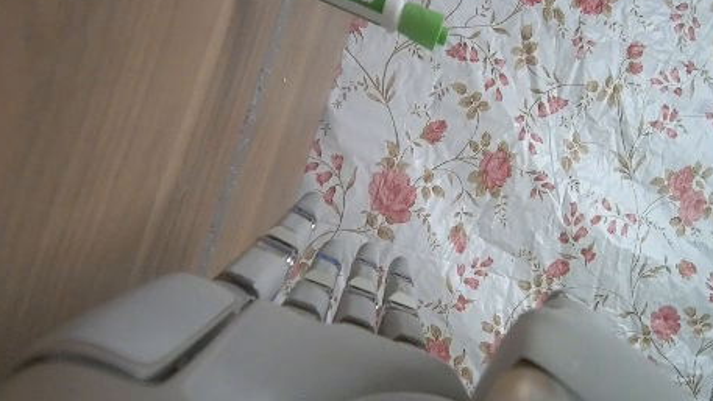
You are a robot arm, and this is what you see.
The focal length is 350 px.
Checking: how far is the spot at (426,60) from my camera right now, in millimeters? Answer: About 582mm.
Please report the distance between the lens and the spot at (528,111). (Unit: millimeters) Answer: About 583mm.
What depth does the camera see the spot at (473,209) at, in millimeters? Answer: About 566mm.
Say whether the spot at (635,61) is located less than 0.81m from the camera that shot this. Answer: Yes.
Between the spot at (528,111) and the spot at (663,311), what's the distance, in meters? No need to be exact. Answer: About 0.41m.
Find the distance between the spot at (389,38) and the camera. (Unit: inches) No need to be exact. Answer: About 23in.
